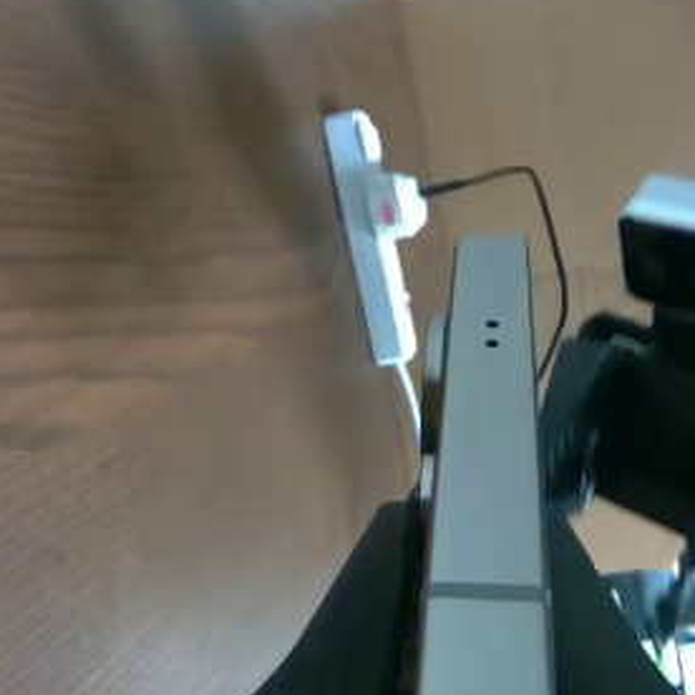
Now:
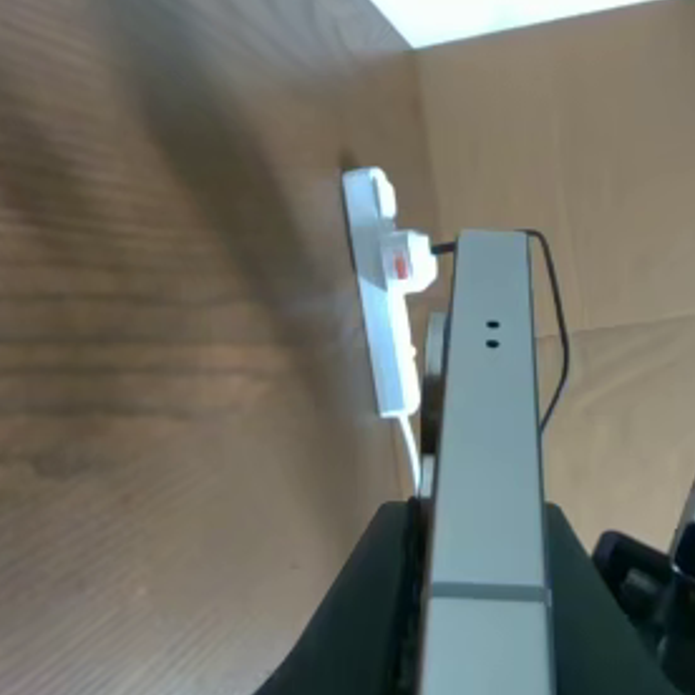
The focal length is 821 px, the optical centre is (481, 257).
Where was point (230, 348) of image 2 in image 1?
[210, 304]
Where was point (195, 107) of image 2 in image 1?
[155, 52]
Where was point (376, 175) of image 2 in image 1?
[359, 118]
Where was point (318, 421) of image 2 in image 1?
[311, 374]
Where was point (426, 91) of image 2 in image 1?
[410, 29]
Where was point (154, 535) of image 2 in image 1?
[139, 500]
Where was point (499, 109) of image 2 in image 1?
[486, 45]
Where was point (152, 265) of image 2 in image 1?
[118, 222]
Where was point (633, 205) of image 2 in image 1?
[627, 137]
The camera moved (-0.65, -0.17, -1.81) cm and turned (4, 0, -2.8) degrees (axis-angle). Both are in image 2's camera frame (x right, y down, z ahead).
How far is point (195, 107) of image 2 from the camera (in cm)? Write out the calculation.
Match in image 1: (155, 52)
Lens distortion: small
With the camera's turn undone = (155, 52) rotated by (-4, 0, 2.8) degrees = (169, 97)
Parallax in x = 169 - 195 = -26 px
Pixels from centre = 169 - 481 = -312 px
Depth = (focal length * move right - pixels from centre * move ahead) / parallax = (821 * (-0.65) - (-312) * (-1.81)) / (-26) = (-533.65 - 564.72) / (-26) = -1098.37 / (-26) = 42.2 cm
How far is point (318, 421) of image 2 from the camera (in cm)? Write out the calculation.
Match in image 1: (311, 374)
Lens distortion: small
With the camera's turn undone = (311, 374) rotated by (-4, 0, 2.8) degrees = (302, 425)
Parallax in x = 302 - 318 = -16 px
Pixels from centre = 302 - 481 = -179 px
Depth = (focal length * move right - pixels from centre * move ahead) / parallax = (821 * (-0.65) - (-179) * (-1.81)) / (-16) = (-533.65 - 323.99) / (-16) = -857.64 / (-16) = 53.6 cm
